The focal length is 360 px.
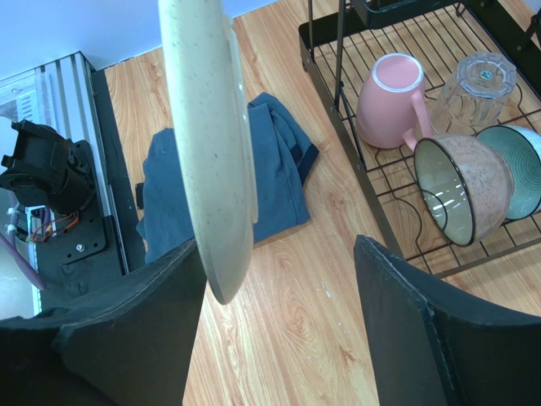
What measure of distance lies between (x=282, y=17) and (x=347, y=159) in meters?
0.31

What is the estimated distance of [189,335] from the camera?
0.394 feet

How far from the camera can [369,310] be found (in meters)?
0.12

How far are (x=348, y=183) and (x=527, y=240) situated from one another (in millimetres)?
233

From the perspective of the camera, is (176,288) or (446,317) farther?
(176,288)

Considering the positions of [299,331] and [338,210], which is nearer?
[299,331]

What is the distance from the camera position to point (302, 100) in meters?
0.57

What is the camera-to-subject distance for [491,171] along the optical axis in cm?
34.5

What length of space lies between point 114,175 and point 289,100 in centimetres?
30.1

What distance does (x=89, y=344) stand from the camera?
61mm

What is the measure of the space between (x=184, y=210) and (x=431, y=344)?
0.45 meters

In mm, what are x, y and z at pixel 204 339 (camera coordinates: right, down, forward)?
(-82, 172, 459)

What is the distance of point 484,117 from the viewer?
1.416ft

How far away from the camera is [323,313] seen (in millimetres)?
447

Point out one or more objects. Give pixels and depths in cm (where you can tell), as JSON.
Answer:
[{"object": "clear glass", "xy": [472, 85]}, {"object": "pink mug", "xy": [387, 97], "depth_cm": 41.2}]

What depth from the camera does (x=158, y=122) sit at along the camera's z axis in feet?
1.98

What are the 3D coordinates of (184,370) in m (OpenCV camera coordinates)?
(-0.027, 0.053, 0.116)

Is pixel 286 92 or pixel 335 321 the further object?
pixel 286 92
